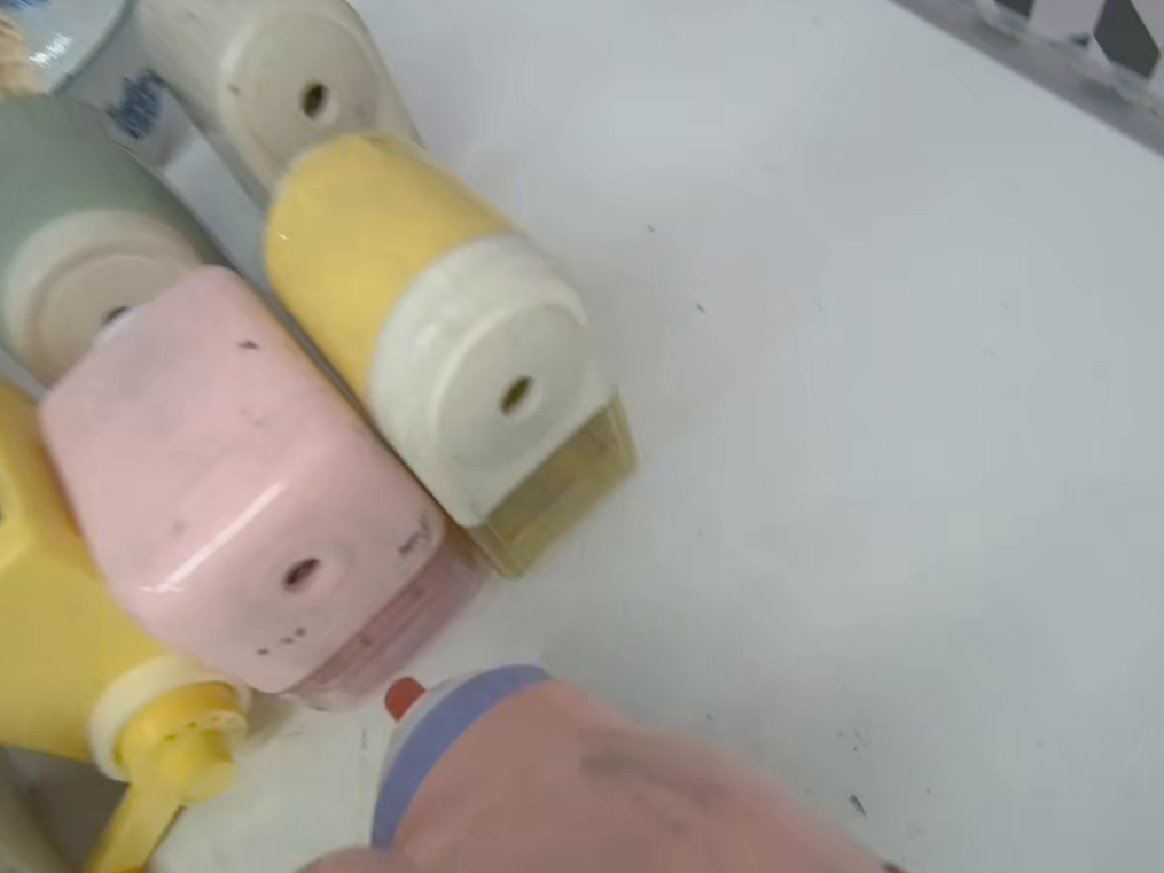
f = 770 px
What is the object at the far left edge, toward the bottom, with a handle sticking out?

a yellow crank pencil sharpener

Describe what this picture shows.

Several pastel-coloured pencil sharpeners are grouped on the left of a white surface, with a blurry pinkish object with a blue band and a red tip at the bottom.

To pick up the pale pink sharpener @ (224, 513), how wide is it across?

5.2 centimetres

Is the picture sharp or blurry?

It is somewhat soft and blurry, especially toward the bottom.

